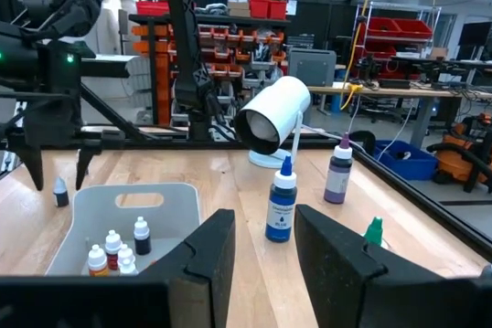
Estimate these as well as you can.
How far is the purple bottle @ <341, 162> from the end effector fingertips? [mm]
371mm.
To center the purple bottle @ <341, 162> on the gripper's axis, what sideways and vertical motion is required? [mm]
147mm right and 98mm down.
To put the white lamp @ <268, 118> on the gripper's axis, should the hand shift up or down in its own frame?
Down.
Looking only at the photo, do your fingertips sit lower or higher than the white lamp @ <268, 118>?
Lower.
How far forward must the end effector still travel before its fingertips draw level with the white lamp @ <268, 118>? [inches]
16.4in.
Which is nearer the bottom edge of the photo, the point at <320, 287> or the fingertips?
The point at <320, 287>.
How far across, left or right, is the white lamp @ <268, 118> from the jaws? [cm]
4.3cm right.
